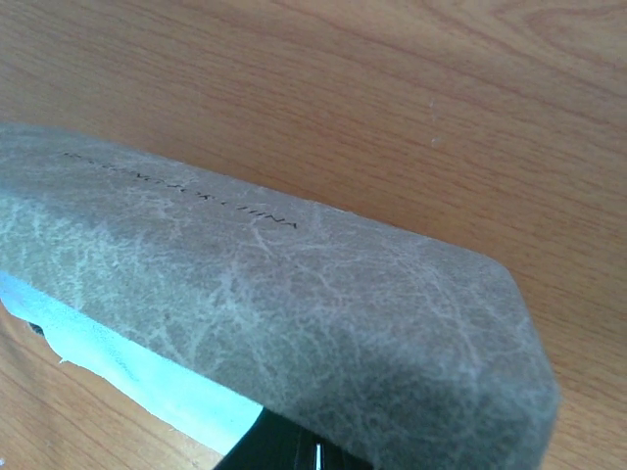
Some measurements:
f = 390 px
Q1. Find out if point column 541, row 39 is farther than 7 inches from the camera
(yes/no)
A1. No.

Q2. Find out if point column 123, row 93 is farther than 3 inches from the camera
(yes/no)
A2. Yes.

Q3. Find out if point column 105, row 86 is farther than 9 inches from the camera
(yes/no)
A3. No.

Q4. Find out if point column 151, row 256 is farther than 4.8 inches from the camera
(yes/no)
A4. No.

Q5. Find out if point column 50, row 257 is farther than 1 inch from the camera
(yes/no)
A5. Yes.

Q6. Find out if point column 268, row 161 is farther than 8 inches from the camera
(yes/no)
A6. No.

